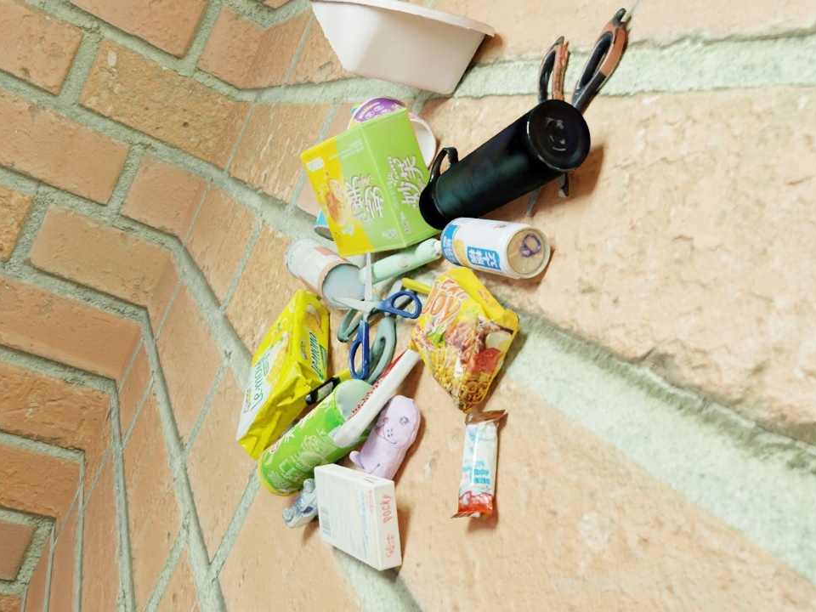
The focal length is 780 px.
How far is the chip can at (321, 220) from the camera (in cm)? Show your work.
Edge pixels: (352, 107), (325, 238)
Physical span across the line of sight ≈ 20.8 cm
Apparent span = √((352 - 325)² + (238 - 107)²) = 134 px
Distance = focal length · physical span / apparent span = 780 · 20.8 / 134 = 121.1 cm
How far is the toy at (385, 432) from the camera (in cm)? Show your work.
Edge pixels: (416, 405), (366, 473)
Physical span across the line of sight ≈ 9.2 cm
Apparent span = √((416 - 366)² + (473 - 405)²) = 84 px
Distance = focal length · physical span / apparent span = 780 · 9.2 / 84 = 85.4 cm
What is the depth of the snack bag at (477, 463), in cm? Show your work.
Edge pixels: (487, 411), (474, 517)
Physical span across the line of sight ≈ 9.6 cm
Apparent span = √((487 - 474)² + (517 - 411)²) = 107 px
Distance = focal length · physical span / apparent span = 780 · 9.6 / 107 = 70.0 cm
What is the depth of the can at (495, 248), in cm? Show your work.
Edge pixels: (440, 241), (550, 255)
Physical span across the line of sight ≈ 11.2 cm
Apparent span = √((550 - 440)² + (255 - 241)²) = 111 px
Distance = focal length · physical span / apparent span = 780 · 11.2 / 111 = 78.7 cm
